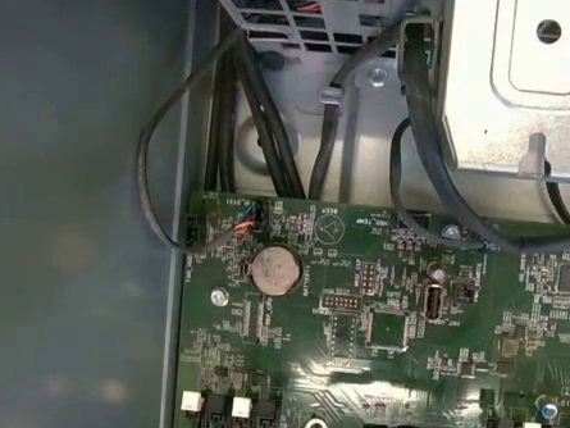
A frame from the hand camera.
How far does the camera sit from the round silver coin battery near (276, 269)? 20.8 cm.
What would you say the width of the round silver coin battery near (276, 269) is? Maybe 2.1 cm.
What depth does the camera see the grey sheet-metal drive cage near (545, 53) at? About 12.5 cm.
